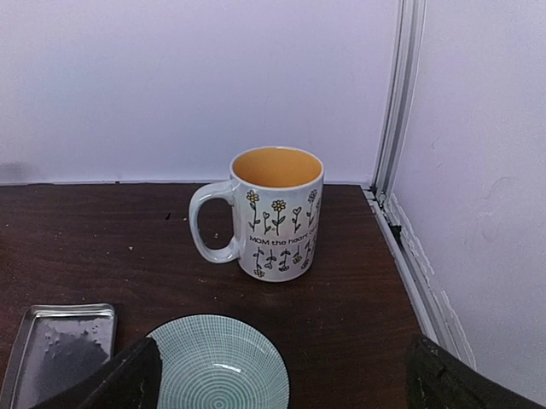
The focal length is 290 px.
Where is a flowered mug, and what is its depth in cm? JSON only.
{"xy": [270, 256], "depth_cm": 26.9}
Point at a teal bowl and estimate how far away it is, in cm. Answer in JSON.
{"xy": [220, 362], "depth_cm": 19.7}
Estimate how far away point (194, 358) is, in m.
0.193
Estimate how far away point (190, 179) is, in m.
0.500
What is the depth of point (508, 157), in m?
0.211
